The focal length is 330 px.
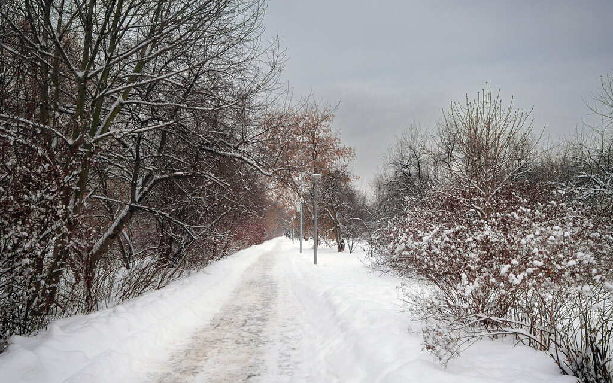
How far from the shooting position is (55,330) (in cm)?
469

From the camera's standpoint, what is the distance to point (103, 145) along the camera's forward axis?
6823mm

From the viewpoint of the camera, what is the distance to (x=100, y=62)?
24.9 feet

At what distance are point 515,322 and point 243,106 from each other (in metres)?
6.71

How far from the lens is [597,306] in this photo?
352 cm

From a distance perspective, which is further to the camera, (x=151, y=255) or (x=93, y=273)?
(x=151, y=255)

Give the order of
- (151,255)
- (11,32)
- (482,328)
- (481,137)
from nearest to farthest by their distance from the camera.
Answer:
1. (482,328)
2. (11,32)
3. (481,137)
4. (151,255)

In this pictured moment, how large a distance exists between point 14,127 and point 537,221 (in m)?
8.63

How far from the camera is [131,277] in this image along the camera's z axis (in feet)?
27.1

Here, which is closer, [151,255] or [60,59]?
[60,59]

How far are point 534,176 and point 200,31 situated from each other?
19.4m

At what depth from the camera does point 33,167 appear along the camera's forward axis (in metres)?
4.59

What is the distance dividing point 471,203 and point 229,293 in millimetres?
7707

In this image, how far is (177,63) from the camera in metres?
8.44

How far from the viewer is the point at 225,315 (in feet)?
25.9

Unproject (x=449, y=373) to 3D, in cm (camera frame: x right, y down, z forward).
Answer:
(156, 198, 350)

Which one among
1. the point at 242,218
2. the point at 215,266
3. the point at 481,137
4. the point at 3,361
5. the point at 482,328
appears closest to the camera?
the point at 3,361

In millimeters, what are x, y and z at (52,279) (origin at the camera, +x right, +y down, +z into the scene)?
(-4276, 1495, 5808)

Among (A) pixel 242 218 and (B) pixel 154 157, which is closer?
(B) pixel 154 157

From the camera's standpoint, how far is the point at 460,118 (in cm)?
855

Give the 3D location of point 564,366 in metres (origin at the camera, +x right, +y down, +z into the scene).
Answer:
(2.73, 1.86, 3.34)

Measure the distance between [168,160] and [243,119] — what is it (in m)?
2.70

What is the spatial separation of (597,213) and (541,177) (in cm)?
1413
